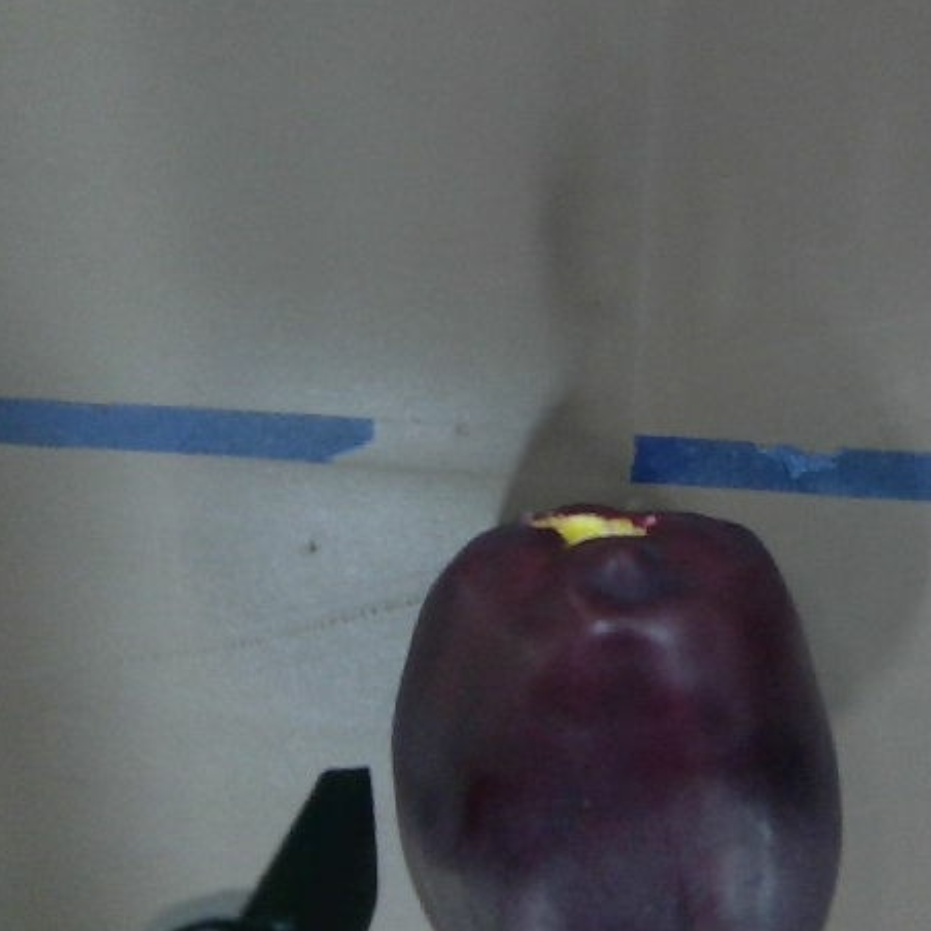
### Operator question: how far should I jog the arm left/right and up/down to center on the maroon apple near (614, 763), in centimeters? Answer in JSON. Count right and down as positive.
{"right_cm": -0.8, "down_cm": -1.4}

